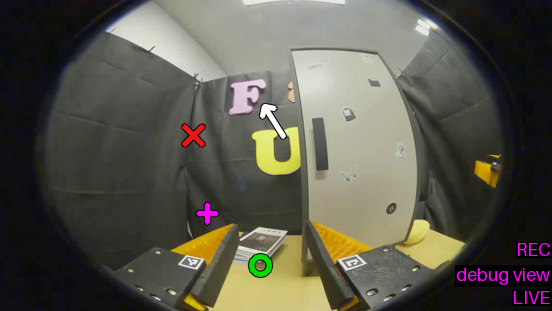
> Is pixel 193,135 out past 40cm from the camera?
Yes.
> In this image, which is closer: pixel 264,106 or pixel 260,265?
pixel 260,265
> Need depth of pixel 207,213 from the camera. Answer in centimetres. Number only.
98.6
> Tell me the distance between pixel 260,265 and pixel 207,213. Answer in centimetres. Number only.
64.6
